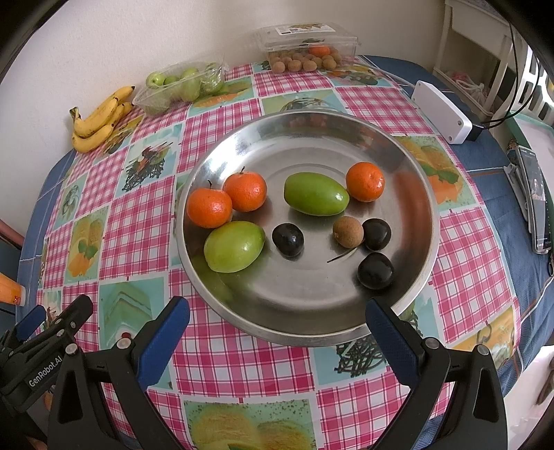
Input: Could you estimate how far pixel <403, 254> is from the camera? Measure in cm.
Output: Around 16 centimeters
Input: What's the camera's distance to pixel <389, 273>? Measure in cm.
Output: Around 14 centimeters
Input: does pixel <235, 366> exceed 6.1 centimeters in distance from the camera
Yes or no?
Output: Yes
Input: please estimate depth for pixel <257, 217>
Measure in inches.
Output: Around 8 inches
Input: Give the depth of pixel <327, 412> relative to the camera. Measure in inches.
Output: Around 5 inches
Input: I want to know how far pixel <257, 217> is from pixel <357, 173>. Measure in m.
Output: Around 0.10 meters
